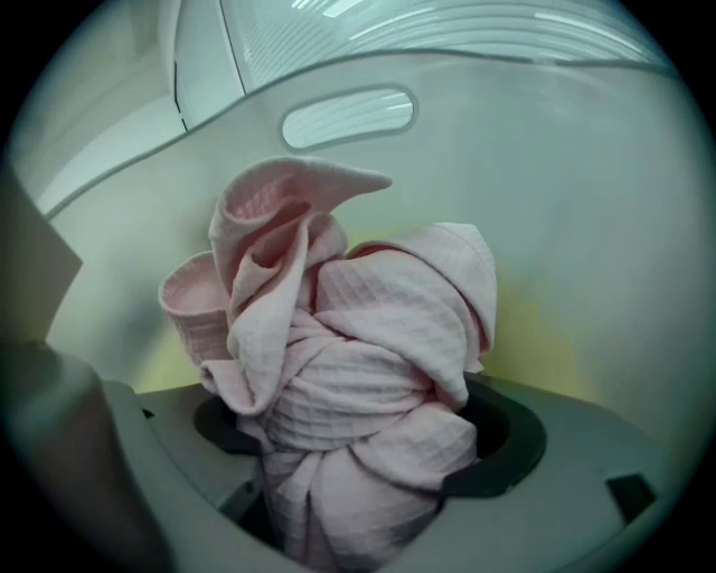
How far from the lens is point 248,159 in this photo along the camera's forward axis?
0.585 m

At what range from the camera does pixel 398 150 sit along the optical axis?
1.036 feet

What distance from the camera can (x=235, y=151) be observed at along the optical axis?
611 mm

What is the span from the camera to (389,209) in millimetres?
378

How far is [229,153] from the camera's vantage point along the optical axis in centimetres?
65.3

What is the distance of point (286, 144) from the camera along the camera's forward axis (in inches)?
17.07
